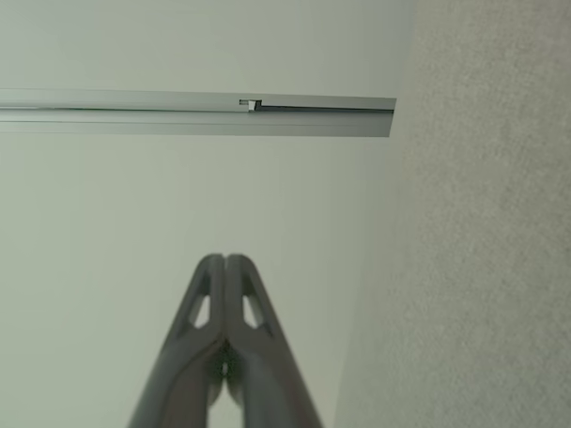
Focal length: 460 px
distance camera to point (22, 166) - 74 centimeters
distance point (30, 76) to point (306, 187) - 47 centimeters
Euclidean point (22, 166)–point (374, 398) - 66 centimeters
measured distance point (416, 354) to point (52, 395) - 99 centimeters
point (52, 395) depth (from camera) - 102 centimeters
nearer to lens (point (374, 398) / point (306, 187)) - Point (374, 398)
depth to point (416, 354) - 34 centimeters
